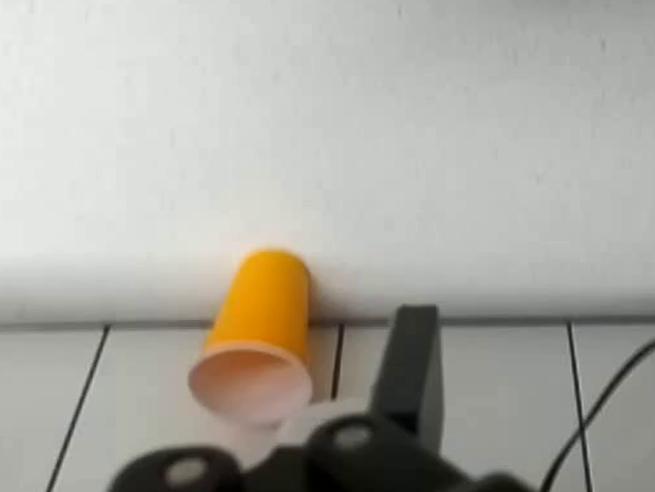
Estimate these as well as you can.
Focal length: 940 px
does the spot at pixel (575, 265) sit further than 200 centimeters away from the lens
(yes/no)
No.
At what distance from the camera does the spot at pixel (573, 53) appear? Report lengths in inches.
It's 25.3 inches away.
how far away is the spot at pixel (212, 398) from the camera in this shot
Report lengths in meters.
It's about 0.750 meters away.
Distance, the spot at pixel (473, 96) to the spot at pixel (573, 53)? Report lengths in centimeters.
It comes to 7.9 centimeters.
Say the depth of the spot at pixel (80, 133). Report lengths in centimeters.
Its depth is about 74.0 centimeters.
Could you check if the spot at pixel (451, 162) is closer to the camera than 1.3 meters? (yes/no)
Yes.
